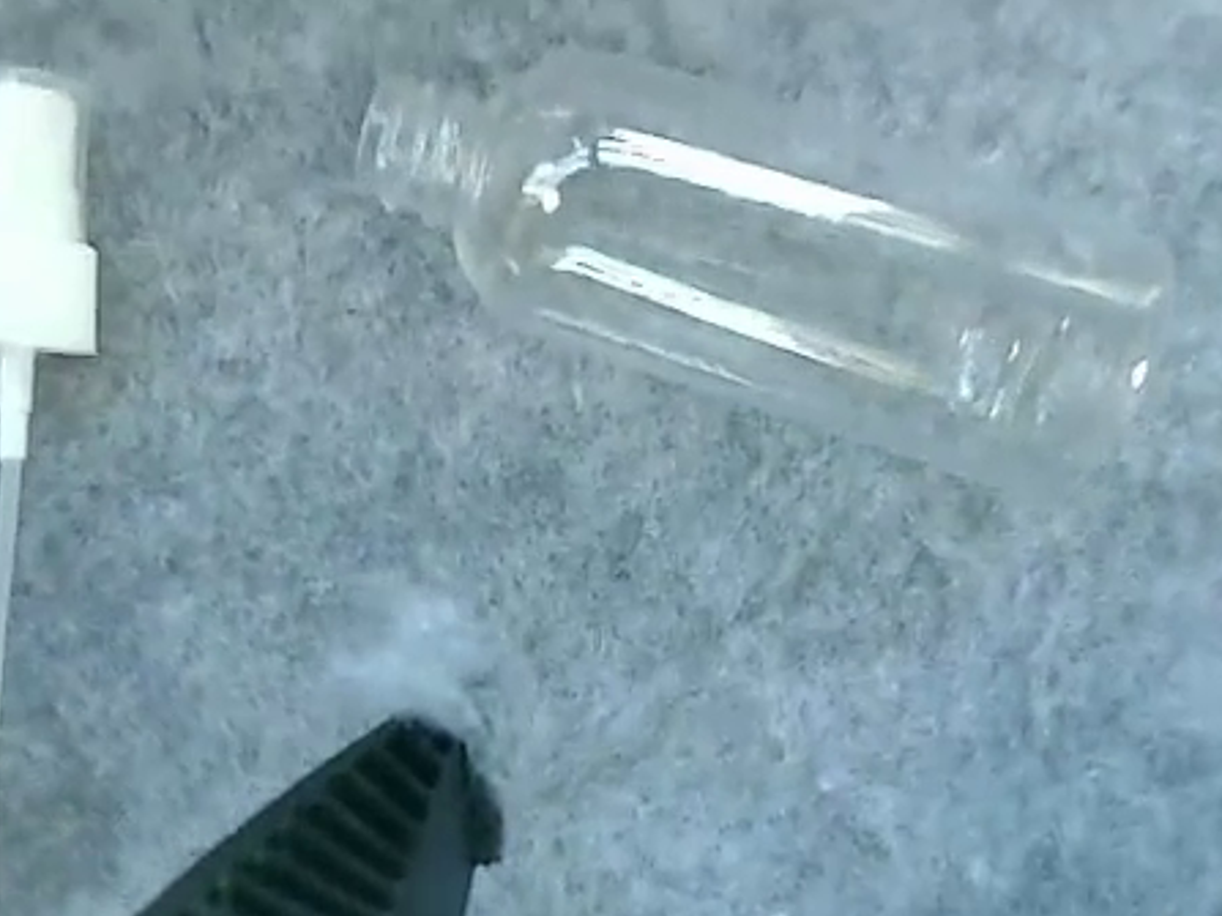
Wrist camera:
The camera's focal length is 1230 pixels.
Teleop here, how wide is the bottle so I can set the jaws in centimetres? Tell me briefly.
In reality, the bottle is 5 centimeters wide.
What distance separates the bottle from the camera in centimetres? Tell me briefly.
In this image, the depth of the bottle is roughly 20 centimeters.
What is the longest measurement of the bottle in centimetres? Tell me briefly.
The real-world length of the bottle comes to approximately 13 centimeters.
